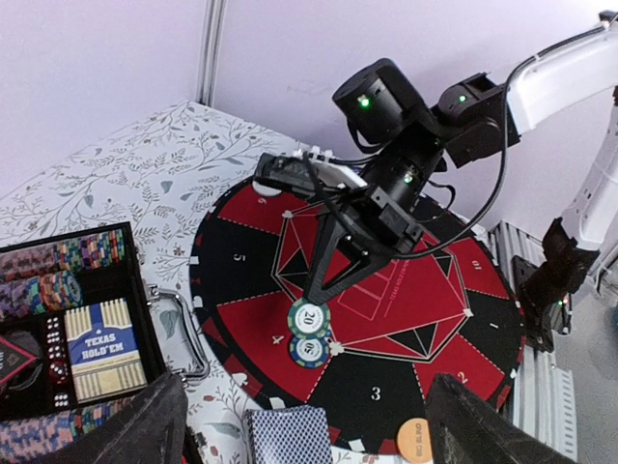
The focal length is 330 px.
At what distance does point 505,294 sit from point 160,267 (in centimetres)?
49.5

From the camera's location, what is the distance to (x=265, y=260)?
1.291 ft

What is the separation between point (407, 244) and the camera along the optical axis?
0.870 ft

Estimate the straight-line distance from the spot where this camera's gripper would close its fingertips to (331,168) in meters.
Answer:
0.20

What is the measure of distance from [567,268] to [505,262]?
0.517 feet

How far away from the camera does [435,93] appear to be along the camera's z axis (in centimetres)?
54.0

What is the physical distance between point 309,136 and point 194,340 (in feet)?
1.72

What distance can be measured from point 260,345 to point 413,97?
276 mm

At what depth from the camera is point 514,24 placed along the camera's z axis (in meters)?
0.41

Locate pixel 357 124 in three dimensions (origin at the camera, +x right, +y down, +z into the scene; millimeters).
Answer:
(47, -95, 290)

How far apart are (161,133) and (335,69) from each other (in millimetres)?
355

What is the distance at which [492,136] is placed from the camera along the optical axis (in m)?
0.26

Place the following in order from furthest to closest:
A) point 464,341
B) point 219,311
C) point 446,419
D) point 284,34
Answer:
point 284,34
point 464,341
point 219,311
point 446,419

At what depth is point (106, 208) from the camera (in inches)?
15.43

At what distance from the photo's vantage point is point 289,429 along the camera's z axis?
23.1 cm

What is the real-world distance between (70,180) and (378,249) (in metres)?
0.45

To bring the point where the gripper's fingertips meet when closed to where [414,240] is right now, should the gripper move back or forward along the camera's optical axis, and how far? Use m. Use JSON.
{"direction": "forward", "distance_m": 0.168}

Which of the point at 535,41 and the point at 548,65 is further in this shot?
the point at 535,41

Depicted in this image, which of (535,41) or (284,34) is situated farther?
(284,34)

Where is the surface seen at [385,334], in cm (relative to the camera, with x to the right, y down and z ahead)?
(9.0, 12.1, 35.3)

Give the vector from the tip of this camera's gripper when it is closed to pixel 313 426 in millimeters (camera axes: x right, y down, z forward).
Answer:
(5, 108, 139)

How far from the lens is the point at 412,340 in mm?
354

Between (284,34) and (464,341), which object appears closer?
(464,341)

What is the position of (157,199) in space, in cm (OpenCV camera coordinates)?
(-20.7, -3.9, 42.8)

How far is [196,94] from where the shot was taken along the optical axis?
2.327ft

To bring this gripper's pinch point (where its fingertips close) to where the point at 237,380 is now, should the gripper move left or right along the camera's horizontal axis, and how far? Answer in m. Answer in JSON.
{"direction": "left", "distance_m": 0.064}

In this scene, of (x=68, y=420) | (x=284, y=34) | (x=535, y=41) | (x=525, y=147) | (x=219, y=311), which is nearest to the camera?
(x=68, y=420)
